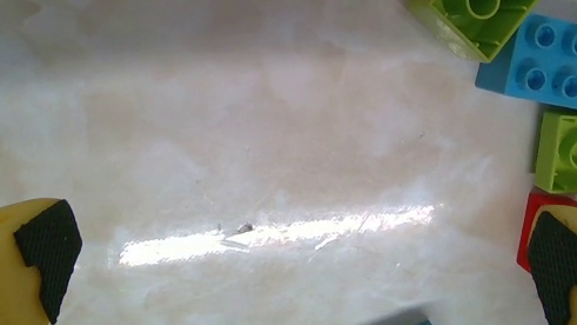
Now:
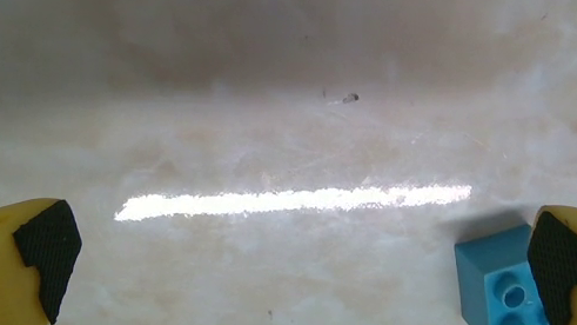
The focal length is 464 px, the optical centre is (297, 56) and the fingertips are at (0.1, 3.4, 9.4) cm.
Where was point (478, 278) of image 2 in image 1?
out of view
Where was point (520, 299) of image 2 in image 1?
out of view
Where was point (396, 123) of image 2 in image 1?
[291, 245]
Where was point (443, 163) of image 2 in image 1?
[340, 275]
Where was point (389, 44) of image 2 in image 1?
[275, 177]
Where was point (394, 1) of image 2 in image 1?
[275, 140]
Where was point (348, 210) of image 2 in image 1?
out of view
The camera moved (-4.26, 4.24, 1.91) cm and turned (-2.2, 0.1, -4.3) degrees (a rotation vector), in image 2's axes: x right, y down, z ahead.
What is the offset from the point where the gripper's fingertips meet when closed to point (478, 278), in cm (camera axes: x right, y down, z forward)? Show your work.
In image 1: out of view, so can't triangulate
Depth by eye ~ 15.9 cm
Right of the camera = (x - centre x) * depth / focal length = (478 - 297) * 15.9 / 464 = 6.2 cm
Down from the camera = (y - centre y) * depth / focal length = (278 - 56) * 15.9 / 464 = 7.6 cm
From the fingertips = (right, down, depth) - fingertips = (6.2, 7.6, 15.9) - (0.1, 3.4, 9.4) = (6.1, 4.2, 6.5) cm
Between the fingers? no
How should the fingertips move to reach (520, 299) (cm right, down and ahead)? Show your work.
In image 1: out of view, so can't triangulate
Depth by eye ~ 15.7 cm
Right of the camera = (x - centre x) * depth / focal length = (520 - 297) * 15.7 / 464 = 7.5 cm
Down from the camera = (y - centre y) * depth / focal length = (299 - 56) * 15.7 / 464 = 8.2 cm
From the fingertips = (right, down, depth) - fingertips = (7.5, 8.2, 15.7) - (0.1, 3.4, 9.4) = (7.4, 4.8, 6.3) cm
Between the fingers? no
